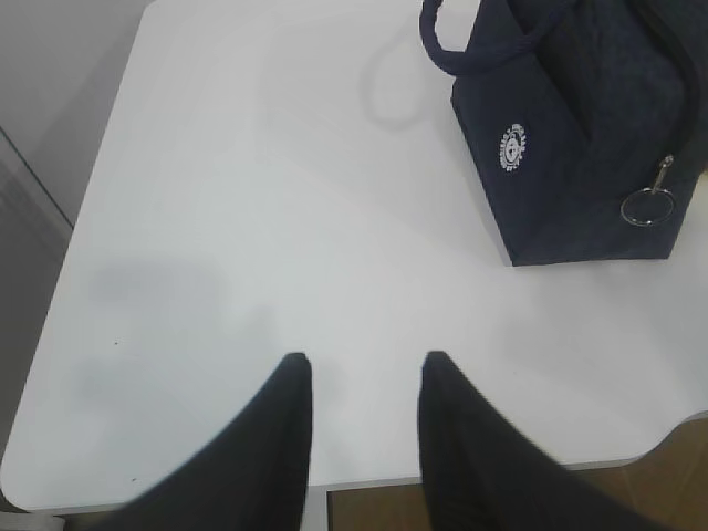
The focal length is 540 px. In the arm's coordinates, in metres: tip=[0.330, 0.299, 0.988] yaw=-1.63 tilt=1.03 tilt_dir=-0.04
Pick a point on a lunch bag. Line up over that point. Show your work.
Lunch bag: pixel (575, 133)
Going straight down, the gripper lands: below the picture
Gap right in the picture ≈ 0.124 m
Gap up in the picture ≈ 0.205 m
Picture right, in the arm's axes = (cos(yaw), sin(yaw)) = (cos(-1.63), sin(-1.63)) = (-0.059, -0.998)
Picture up, in the arm's axes = (-sin(yaw), cos(yaw)) = (0.998, -0.059)
Move = gap right × picture right + gap up × picture up = 0.124 × (-0.059, -0.998) + 0.205 × (0.998, -0.059) = (0.197, -0.136) m
New position = tip + move = (0.330, 0.299) + (0.197, -0.136) = (0.527, 0.163) m
Length of the move = √(0.197² + (-0.136)²) = 0.239 m
Lined up before the move (within 0.02 m)? 0.239 ≥ 0.02, so no
